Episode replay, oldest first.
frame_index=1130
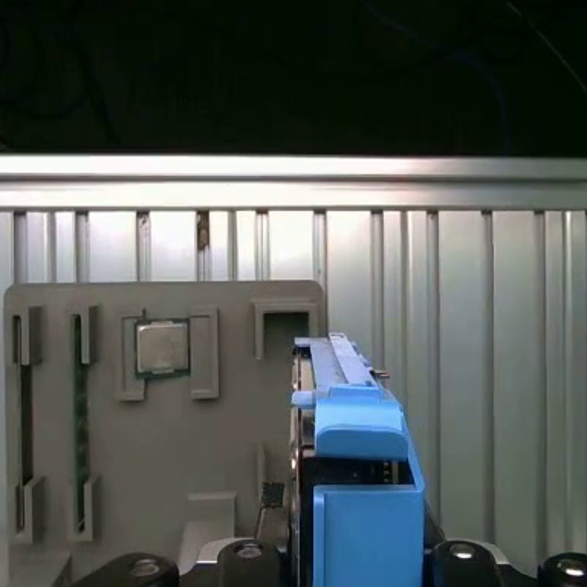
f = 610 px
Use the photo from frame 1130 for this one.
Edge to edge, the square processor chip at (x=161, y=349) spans 33 mm.
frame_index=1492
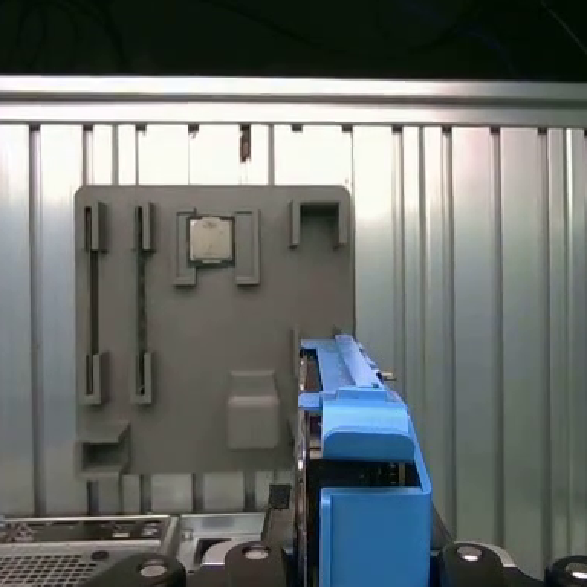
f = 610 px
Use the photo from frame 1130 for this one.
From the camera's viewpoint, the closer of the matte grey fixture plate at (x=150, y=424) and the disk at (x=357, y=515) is the disk.
